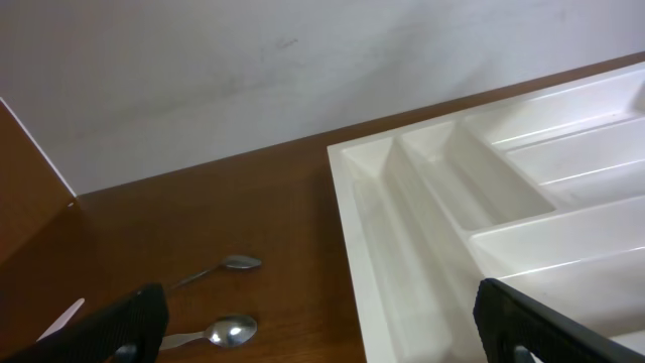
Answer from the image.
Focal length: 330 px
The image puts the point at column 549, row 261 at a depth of 267 mm.
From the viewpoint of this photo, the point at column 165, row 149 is 608 mm away.
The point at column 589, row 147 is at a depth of 350 mm.
